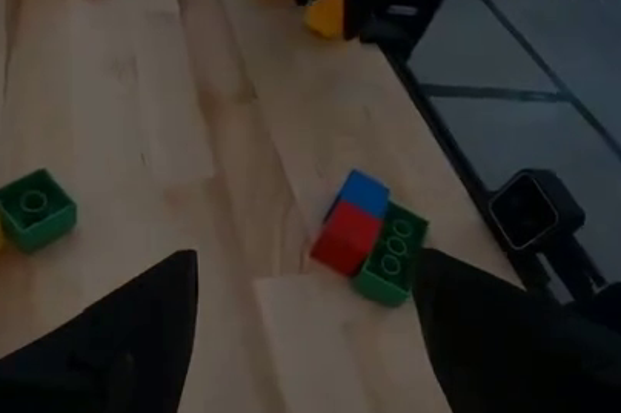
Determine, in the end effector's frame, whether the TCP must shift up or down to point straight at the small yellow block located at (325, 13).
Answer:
up
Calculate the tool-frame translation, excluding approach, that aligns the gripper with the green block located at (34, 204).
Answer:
left: 13.7 cm, down: 4.6 cm
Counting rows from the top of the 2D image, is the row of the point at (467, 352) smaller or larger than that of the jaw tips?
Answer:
larger
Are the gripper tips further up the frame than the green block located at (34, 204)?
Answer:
no
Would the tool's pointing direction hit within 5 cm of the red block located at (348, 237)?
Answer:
no
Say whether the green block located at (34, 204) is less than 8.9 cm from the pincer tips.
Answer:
no
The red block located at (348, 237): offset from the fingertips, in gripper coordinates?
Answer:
right: 3.9 cm, down: 7.3 cm, forward: 17.3 cm
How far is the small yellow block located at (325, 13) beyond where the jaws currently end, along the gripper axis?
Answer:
about 41.0 cm
